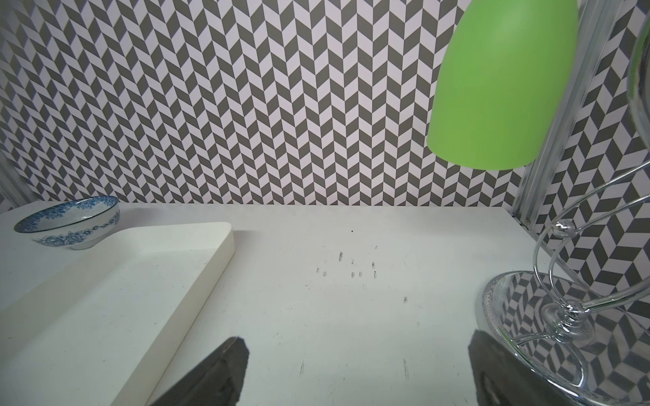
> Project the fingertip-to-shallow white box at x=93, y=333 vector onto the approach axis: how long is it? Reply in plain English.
The approach depth from the fingertips to the shallow white box at x=93, y=333 is about 10.9 centimetres.
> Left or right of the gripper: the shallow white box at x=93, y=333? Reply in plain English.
Relative to my fingers, the shallow white box at x=93, y=333 is on my left.
